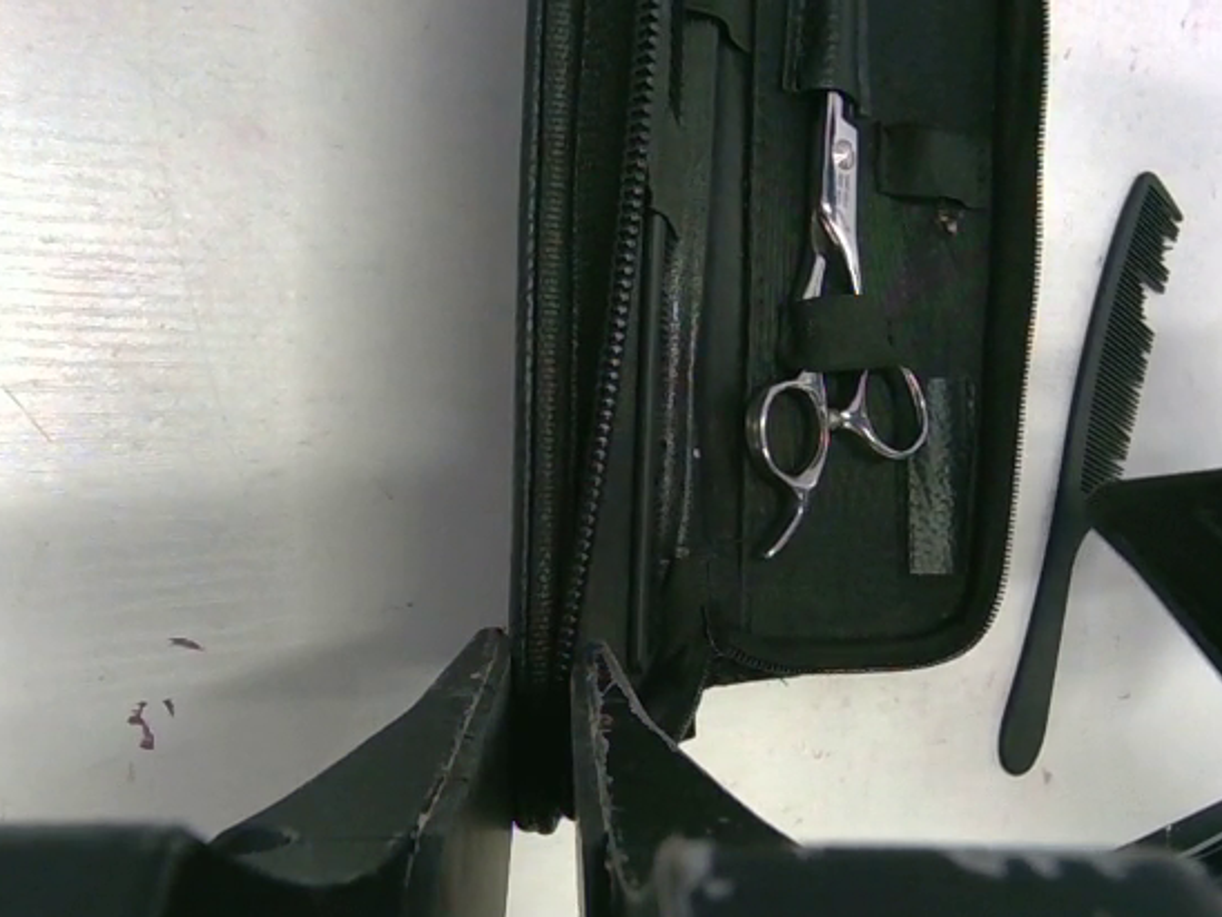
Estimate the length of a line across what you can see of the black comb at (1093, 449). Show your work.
Actual span ~ 20.7 cm
Edge pixels: (1018, 776), (1156, 178)
Apparent span = sqrt((1156 - 1018)**2 + (776 - 178)**2) = 614 px
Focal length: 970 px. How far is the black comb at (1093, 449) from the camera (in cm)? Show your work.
Distance = focal length * actual span / apparent span = 970 * 20.7 / 614 = 32.7 cm
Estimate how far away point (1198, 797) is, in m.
0.381
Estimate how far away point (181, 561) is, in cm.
17.3
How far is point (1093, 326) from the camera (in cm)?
31.5
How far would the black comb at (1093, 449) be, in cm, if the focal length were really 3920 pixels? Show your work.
Distance = focal length * actual span / apparent span = 3920 * 20.7 / 614 = 132.2 cm
